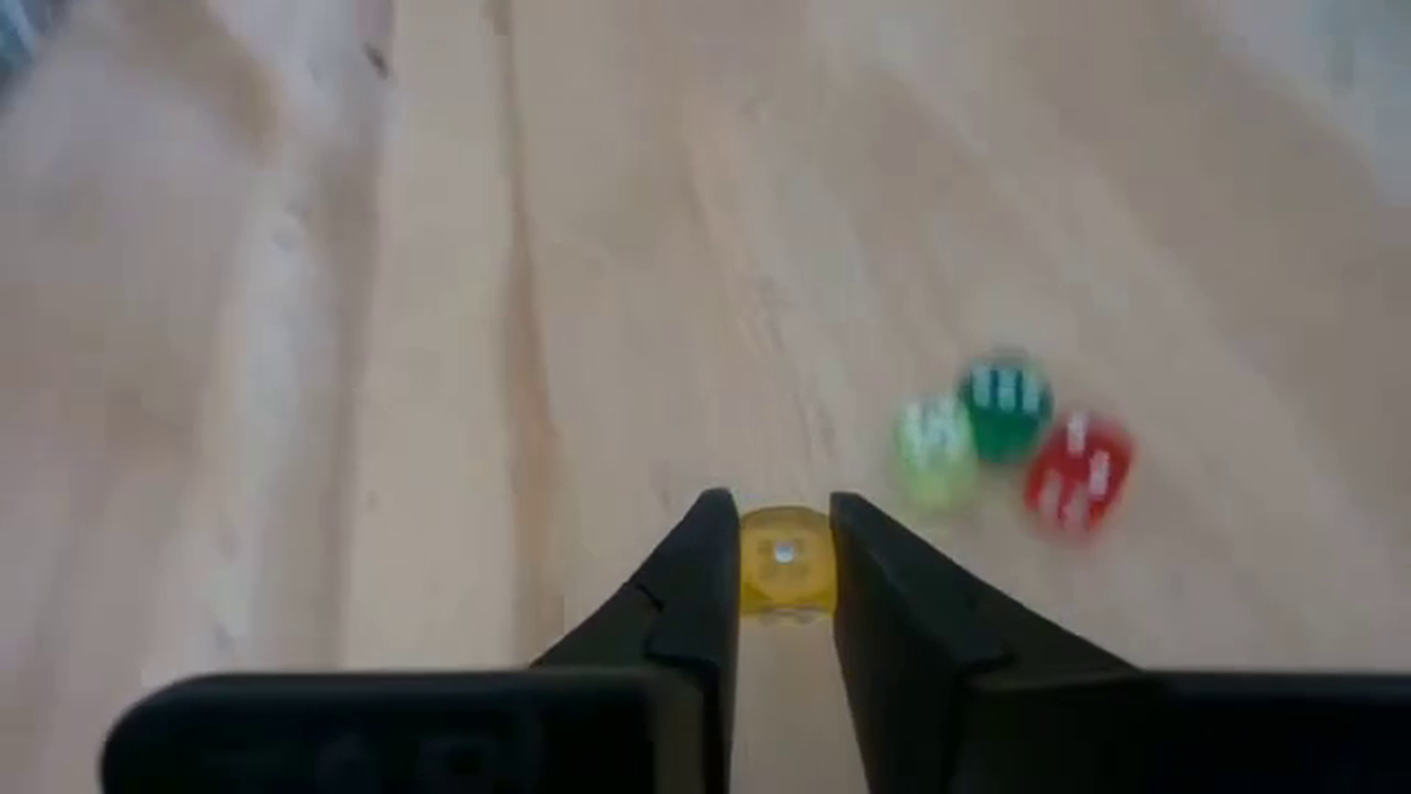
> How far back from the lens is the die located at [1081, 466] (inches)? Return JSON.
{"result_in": 4.9}
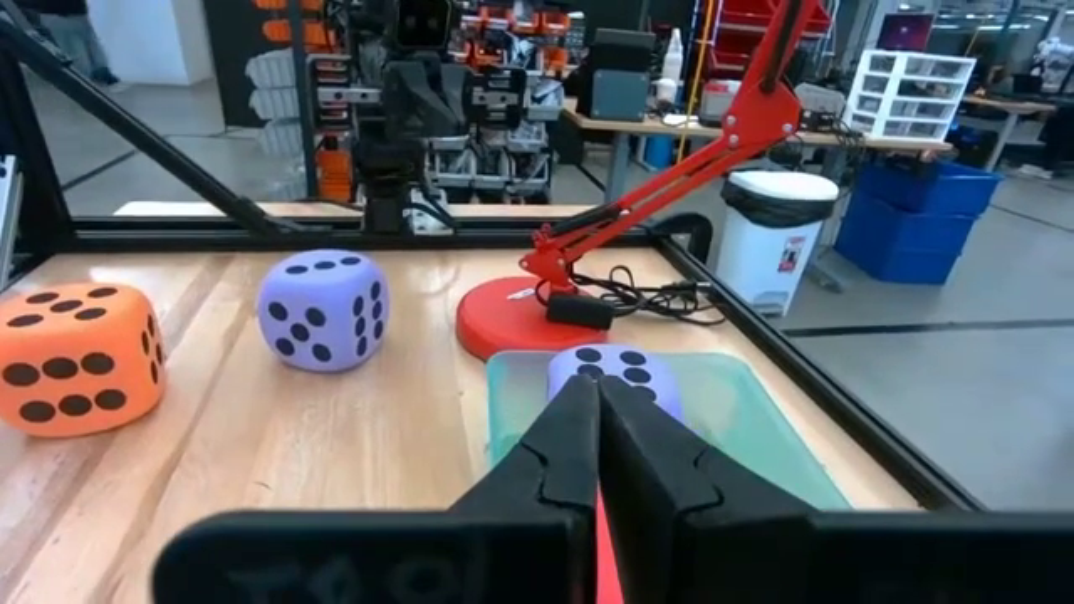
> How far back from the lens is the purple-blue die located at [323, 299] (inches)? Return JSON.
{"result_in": 16.5}
